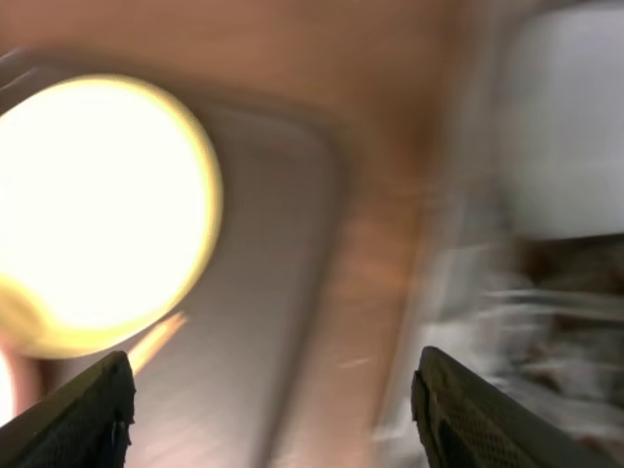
Prompt: Compute the depth of the plate seen at 82,209 in camera coordinates. A rough figure will do.
Response: 29 centimetres

Prompt: Can you tell how far pixel 247,27 is from the camera? A rough figure will do.
Response: 31 centimetres

Prompt: What's the distance from my viewpoint to pixel 557,209? A rough figure will do.
Response: 29 centimetres

Prompt: Depth of pixel 43,394 from the viewer? A rough figure will do.
Response: 28 centimetres

Prompt: How far is pixel 302,99 from where the picture was taken? A rough figure will do.
Response: 31 centimetres

